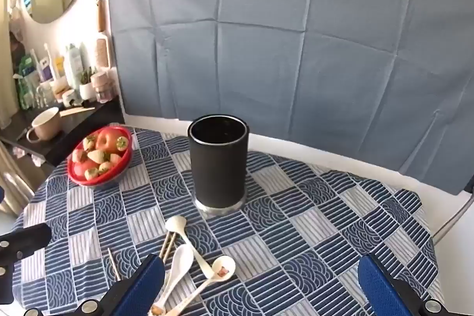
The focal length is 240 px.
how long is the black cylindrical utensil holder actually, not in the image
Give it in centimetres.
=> Roughly 19.4 cm.
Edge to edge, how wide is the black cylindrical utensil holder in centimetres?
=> Roughly 9.6 cm.
